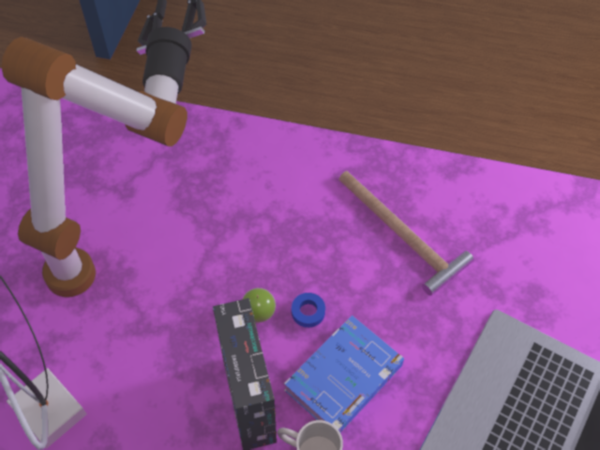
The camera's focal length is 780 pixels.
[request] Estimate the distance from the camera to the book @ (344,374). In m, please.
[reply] Approx. 1.32m
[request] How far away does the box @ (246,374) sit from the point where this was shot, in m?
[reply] Approx. 1.14m
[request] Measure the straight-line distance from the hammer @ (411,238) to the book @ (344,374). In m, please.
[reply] Approx. 0.31m
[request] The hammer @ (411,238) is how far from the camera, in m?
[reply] Approx. 1.48m
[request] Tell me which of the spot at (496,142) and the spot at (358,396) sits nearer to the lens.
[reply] The spot at (358,396)
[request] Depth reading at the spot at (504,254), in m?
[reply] Approx. 1.49m
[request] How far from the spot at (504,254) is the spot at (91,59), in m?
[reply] Approx. 1.66m
